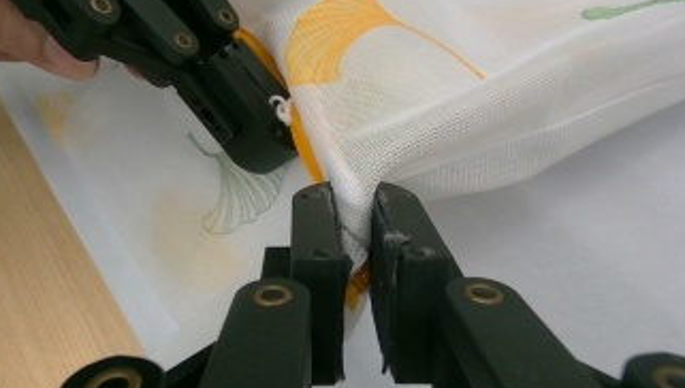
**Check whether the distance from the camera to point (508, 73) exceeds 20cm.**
no

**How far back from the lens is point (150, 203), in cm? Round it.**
20

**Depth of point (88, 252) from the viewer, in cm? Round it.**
19

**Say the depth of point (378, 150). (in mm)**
110

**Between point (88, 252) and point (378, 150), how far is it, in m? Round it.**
0.15

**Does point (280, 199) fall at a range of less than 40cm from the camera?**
yes

